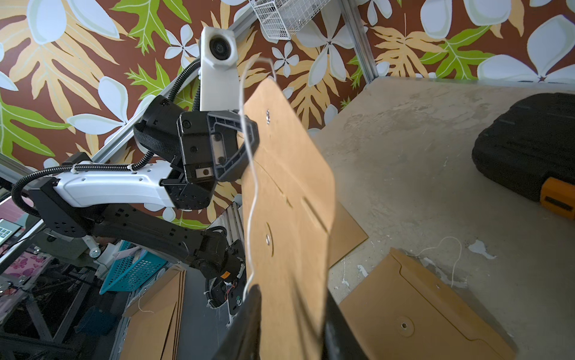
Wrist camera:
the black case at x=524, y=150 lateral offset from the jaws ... 34 centimetres right.
